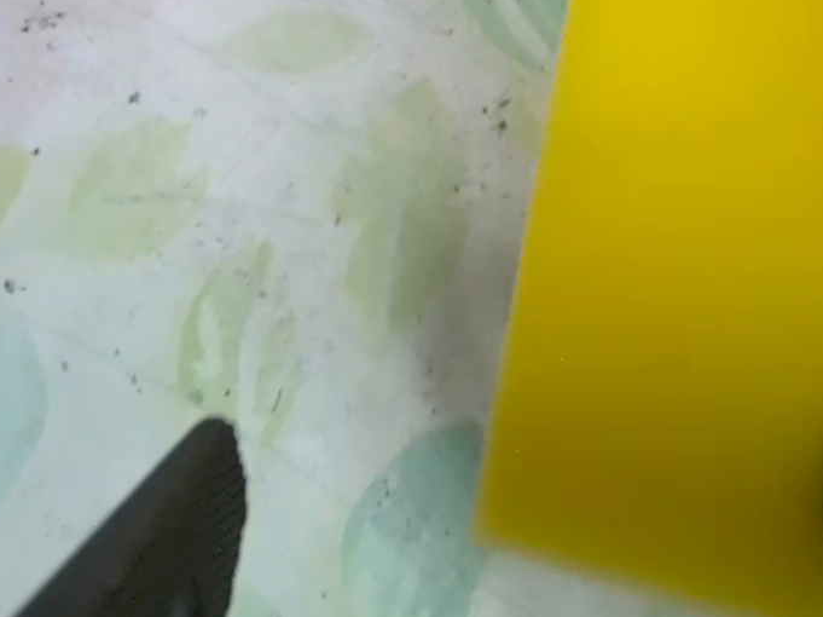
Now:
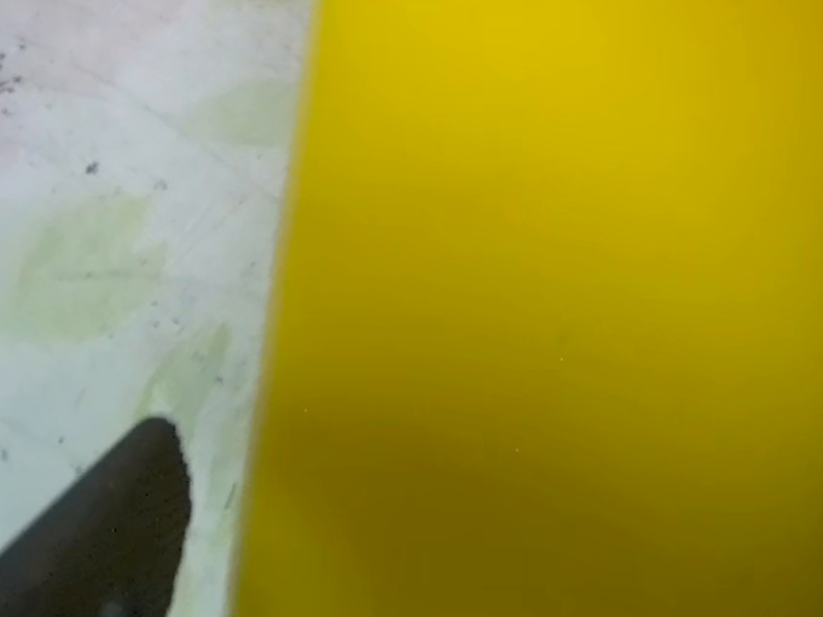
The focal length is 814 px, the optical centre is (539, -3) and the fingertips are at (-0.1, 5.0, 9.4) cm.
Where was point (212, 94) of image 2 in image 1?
[245, 25]
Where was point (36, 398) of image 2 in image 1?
[91, 314]
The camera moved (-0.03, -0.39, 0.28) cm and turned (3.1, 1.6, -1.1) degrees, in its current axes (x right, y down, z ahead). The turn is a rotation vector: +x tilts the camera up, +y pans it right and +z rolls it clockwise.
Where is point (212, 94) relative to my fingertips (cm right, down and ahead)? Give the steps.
Same point in image 1: (245, 25)
Lens distortion: small, but non-square pixels can throw off triangulation
Depth ≈ 13.0 cm
Right of the camera ≈ -5.2 cm
Down from the camera ≈ 1.4 cm
Offset = (right, down, depth) - fingertips = (-5.2, 1.4, 13.0) - (-0.1, 5.0, 9.4) = (-5.1, -3.6, 3.6) cm
Is that point where the fingertips would close? no
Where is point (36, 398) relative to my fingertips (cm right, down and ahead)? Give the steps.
Same point in image 1: (91, 314)
Lens distortion: small, but non-square pixels can throw off triangulation
Depth ≈ 12.9 cm
Right of the camera ≈ -8.0 cm
Down from the camera ≈ 5.9 cm
Offset = (right, down, depth) - fingertips = (-8.0, 5.9, 12.9) - (-0.1, 5.0, 9.4) = (-7.9, 0.9, 3.5) cm
Is that point where the fingertips would close? no
